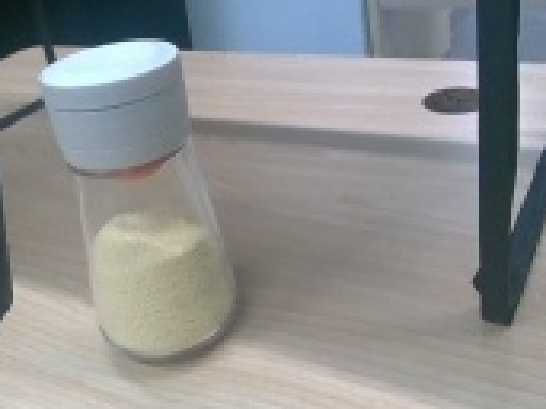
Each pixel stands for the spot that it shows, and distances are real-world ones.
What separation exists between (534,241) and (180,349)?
0.220 meters

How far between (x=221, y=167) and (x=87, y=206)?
0.809 feet

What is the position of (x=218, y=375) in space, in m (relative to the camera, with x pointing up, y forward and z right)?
(-0.089, 0.376, -0.029)

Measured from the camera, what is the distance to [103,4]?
1.683m

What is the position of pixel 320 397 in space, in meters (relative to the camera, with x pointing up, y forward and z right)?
(-0.094, 0.353, 0.023)

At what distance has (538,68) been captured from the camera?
693 millimetres

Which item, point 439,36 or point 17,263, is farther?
point 439,36

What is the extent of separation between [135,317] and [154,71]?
13.4cm

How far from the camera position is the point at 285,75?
79.0 centimetres

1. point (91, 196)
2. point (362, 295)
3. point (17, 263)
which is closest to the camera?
point (91, 196)

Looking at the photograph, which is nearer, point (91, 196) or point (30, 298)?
point (91, 196)

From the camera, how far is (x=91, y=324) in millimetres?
429

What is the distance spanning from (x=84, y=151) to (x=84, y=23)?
1.420 metres

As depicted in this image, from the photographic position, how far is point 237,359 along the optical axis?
0.386 m

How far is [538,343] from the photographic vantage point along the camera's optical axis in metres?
0.366

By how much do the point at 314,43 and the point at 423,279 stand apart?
1.719 meters

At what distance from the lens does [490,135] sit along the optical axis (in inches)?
12.56

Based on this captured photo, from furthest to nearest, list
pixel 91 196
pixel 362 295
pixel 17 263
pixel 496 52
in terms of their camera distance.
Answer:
pixel 17 263 → pixel 362 295 → pixel 91 196 → pixel 496 52

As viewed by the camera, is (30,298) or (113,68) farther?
(30,298)

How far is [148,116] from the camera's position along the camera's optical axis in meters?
0.327

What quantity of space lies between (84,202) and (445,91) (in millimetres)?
432

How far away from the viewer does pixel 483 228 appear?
0.346 meters

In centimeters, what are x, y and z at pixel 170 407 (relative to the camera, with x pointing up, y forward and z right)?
(-10.1, 36.1, -5.2)
